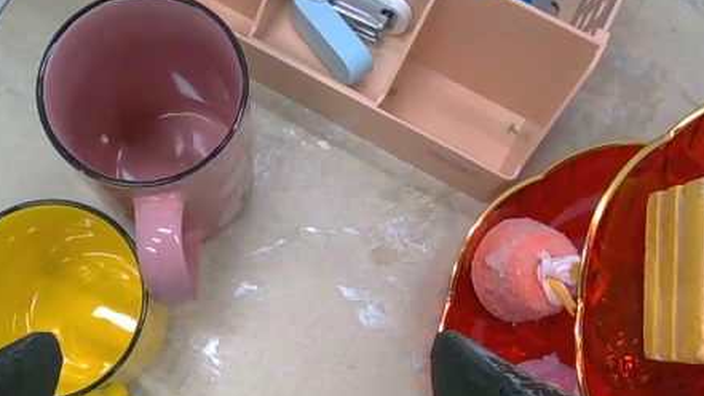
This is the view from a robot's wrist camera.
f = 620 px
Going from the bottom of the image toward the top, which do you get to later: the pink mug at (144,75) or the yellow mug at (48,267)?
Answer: The pink mug
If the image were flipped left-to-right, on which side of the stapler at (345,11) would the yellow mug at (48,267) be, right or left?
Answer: Right
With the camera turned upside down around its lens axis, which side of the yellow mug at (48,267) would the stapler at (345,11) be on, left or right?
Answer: Left
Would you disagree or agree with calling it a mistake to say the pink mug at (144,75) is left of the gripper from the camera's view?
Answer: Disagree
